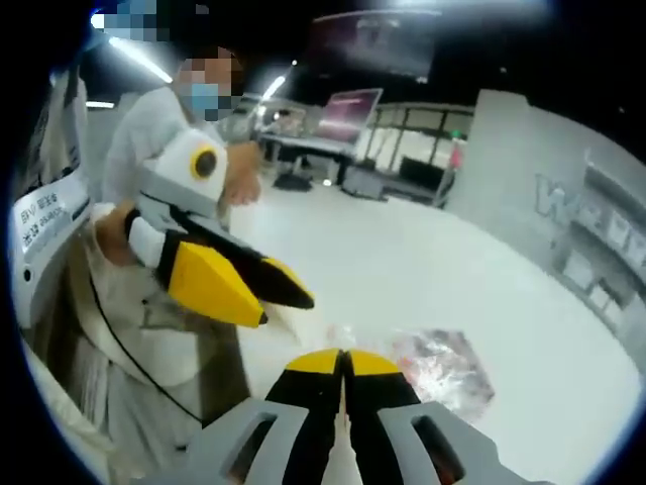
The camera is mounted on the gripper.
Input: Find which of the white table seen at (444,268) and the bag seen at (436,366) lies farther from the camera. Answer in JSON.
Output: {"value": "white table"}
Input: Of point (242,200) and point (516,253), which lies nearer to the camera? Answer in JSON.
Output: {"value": "point (242,200)"}
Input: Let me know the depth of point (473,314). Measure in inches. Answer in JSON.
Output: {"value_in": 9}
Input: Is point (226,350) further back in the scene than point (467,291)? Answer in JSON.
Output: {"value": false}
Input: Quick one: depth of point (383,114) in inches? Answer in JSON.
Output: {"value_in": 165}
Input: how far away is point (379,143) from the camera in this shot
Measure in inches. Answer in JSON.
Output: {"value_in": 172}
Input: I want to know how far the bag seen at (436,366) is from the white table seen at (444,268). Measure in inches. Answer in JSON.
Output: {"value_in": 9}
